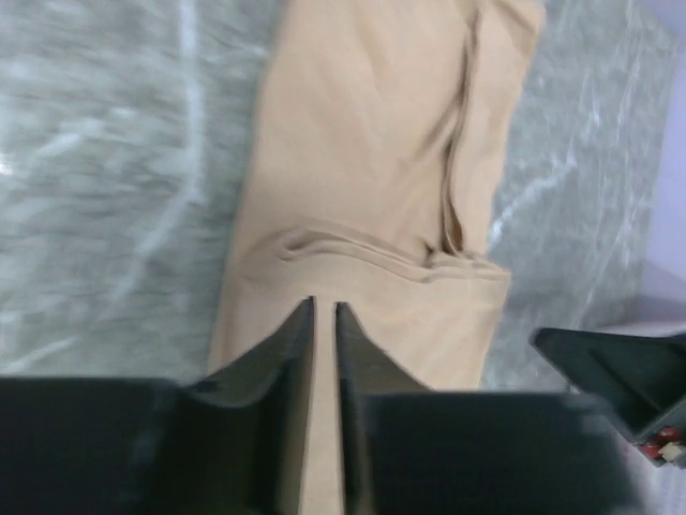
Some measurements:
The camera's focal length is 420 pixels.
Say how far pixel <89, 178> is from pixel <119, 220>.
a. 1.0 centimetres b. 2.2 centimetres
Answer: b
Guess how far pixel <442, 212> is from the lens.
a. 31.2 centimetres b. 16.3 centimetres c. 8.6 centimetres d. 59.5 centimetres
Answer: a
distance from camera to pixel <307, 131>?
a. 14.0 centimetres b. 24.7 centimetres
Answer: b
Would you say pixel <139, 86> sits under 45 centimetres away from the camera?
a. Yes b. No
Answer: a
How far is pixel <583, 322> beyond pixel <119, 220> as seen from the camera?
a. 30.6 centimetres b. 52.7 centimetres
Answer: a
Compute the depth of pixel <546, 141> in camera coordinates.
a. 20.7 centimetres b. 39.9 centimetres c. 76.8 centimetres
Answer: b
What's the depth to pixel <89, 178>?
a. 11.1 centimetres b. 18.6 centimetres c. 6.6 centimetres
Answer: b
